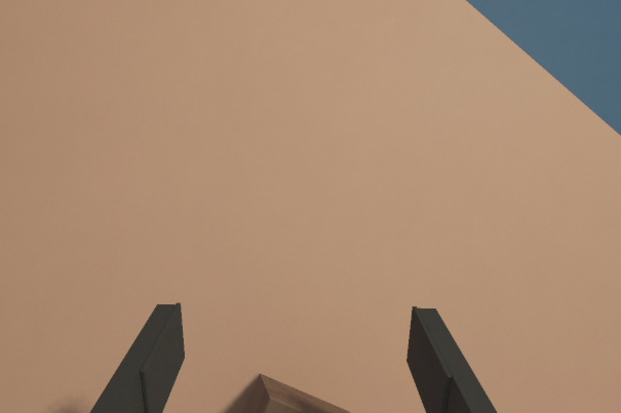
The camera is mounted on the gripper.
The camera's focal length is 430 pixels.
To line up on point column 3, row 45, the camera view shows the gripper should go up.
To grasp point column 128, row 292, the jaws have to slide left.
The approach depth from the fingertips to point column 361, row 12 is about 109 millimeters.
